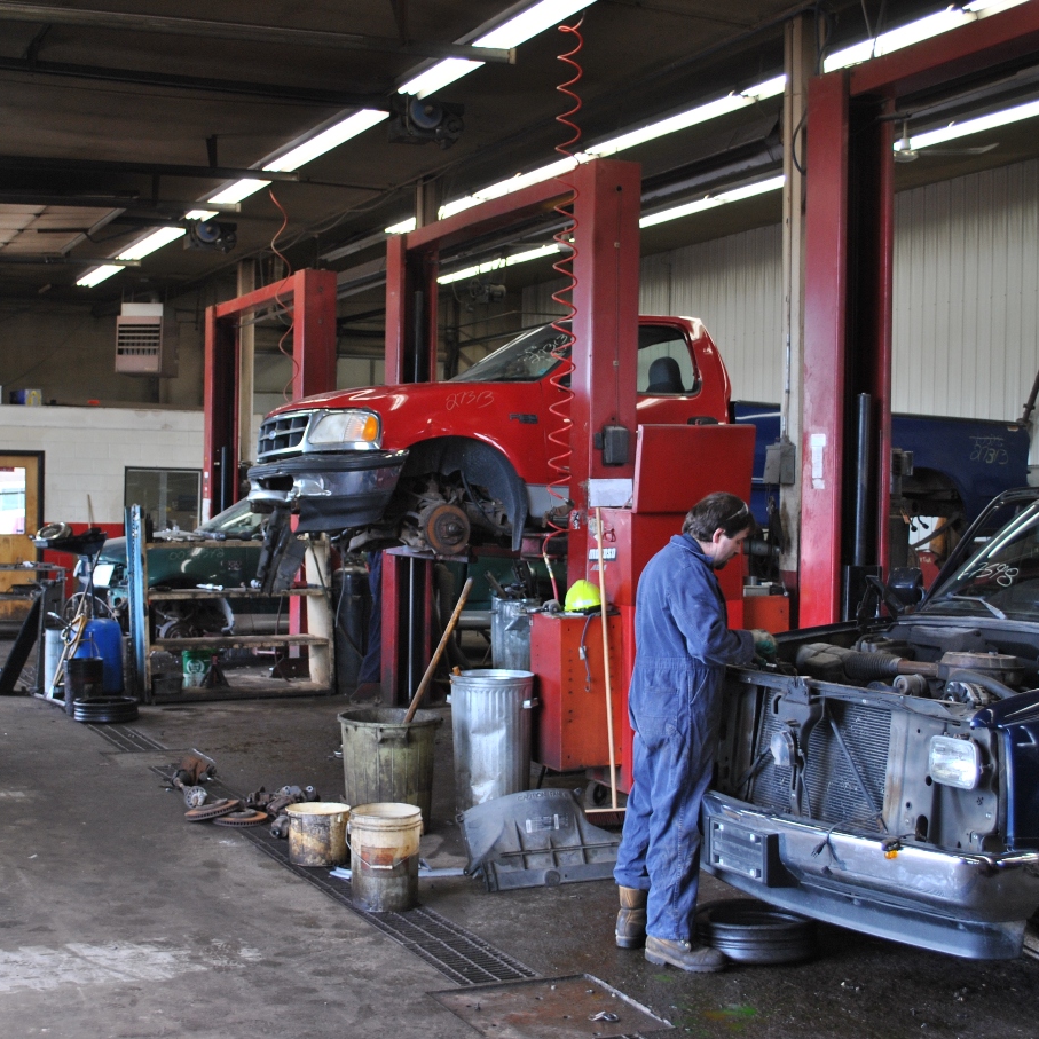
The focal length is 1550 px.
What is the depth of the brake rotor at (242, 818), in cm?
778.8
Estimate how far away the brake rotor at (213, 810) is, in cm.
780.0
